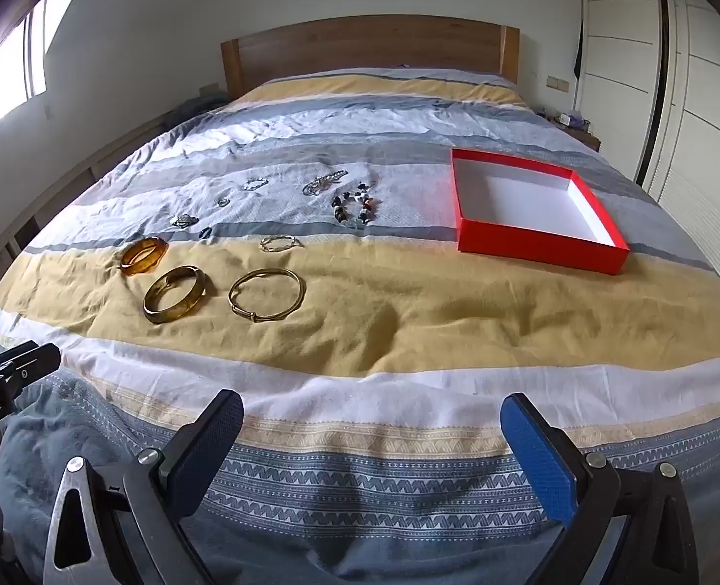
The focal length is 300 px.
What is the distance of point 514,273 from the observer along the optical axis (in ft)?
0.808

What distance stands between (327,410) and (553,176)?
0.450 metres

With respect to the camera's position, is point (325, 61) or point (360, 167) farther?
point (325, 61)

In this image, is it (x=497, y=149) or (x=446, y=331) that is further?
(x=497, y=149)

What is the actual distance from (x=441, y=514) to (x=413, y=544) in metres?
0.023

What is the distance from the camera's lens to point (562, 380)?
176mm

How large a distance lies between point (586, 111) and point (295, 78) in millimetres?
1797

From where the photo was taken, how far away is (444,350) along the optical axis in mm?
211

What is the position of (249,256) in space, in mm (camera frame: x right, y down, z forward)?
(-117, -38, 304)

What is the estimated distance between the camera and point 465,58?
4.334 ft

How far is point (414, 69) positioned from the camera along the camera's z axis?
127.8 centimetres

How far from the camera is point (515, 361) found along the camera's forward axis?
19.3 centimetres

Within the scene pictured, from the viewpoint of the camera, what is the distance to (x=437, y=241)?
306 mm

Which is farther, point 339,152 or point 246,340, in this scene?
point 339,152

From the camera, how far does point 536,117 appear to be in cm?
93.1

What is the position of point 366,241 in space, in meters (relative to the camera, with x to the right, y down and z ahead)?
(0.006, -0.054, 0.312)

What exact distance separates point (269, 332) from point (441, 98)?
4.236ft

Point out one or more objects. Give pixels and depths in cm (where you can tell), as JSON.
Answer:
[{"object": "amber bangle", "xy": [143, 255]}, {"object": "small bedside table", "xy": [581, 129], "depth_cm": 129.9}, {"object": "window", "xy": [12, 80]}, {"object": "red box", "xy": [537, 247], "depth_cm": 25.0}, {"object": "small chain bracelet", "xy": [280, 243]}, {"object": "beaded bracelet", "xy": [354, 204]}]
